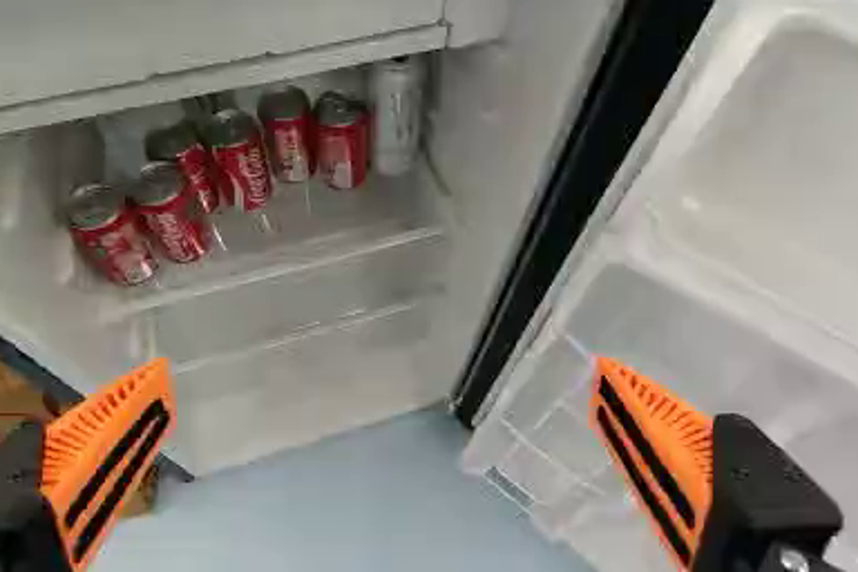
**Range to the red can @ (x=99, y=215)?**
47.5 centimeters.

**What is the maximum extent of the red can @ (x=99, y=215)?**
10.4 centimeters.

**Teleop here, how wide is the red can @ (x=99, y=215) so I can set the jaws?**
5.5 centimeters.

